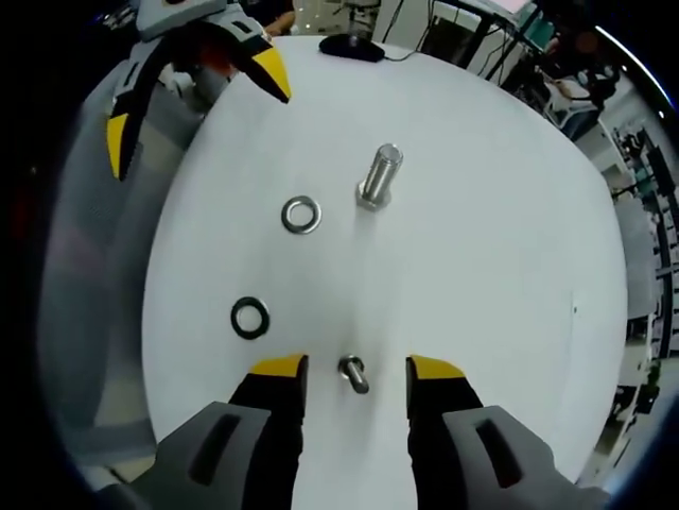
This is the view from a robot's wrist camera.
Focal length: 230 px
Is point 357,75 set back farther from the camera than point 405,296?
yes
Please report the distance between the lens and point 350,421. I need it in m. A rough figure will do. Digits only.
0.16
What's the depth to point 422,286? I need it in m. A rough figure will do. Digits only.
0.19
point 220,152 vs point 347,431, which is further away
point 220,152
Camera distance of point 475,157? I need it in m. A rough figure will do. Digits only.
0.24
